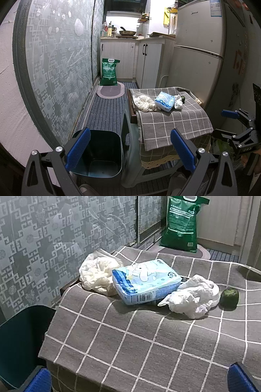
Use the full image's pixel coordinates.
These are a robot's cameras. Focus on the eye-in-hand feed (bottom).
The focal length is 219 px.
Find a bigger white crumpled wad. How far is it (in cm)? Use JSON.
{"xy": [98, 275], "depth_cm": 29.8}
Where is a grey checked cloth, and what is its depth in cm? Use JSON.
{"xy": [157, 347], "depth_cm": 22.8}
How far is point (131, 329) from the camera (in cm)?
24.3
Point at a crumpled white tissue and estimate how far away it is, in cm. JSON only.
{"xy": [194, 297], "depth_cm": 25.9}
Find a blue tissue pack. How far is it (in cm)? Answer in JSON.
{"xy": [146, 286], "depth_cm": 26.1}
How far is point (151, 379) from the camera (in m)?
0.21
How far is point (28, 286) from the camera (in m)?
0.64
